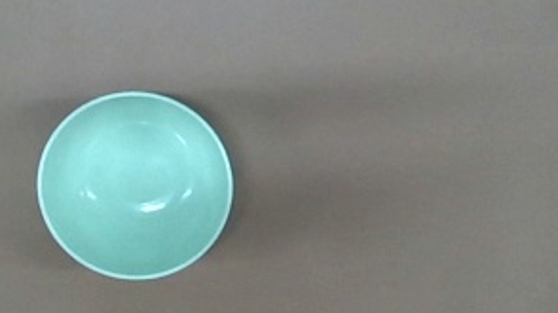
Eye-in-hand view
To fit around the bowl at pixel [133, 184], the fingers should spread 13.6 centimeters.
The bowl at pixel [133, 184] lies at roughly 55.2 centimeters from the camera.
